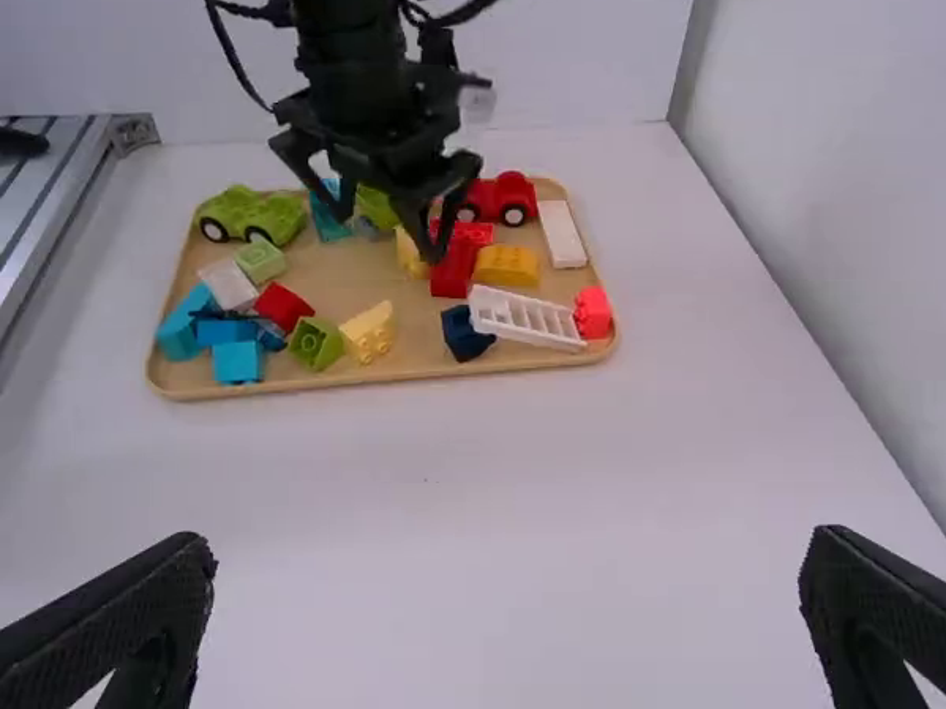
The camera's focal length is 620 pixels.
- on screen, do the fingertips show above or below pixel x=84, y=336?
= Below.
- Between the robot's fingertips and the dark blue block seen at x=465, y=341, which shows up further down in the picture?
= The robot's fingertips.
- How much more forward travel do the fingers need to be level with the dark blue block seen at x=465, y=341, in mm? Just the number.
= 367
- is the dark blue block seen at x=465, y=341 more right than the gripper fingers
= Nope.
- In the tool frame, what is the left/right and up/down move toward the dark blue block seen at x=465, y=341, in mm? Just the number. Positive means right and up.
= -36, -143
